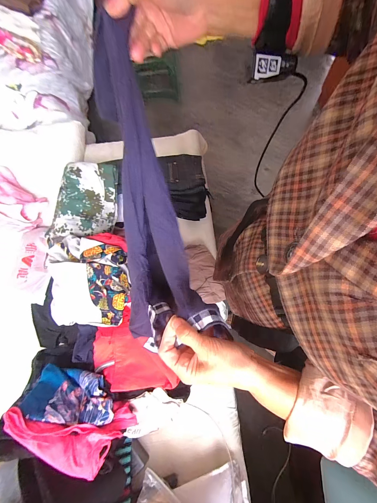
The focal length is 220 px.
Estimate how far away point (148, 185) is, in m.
0.260
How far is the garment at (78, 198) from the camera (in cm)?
71.5
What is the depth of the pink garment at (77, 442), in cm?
54.5
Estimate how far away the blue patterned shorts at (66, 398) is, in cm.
60.6
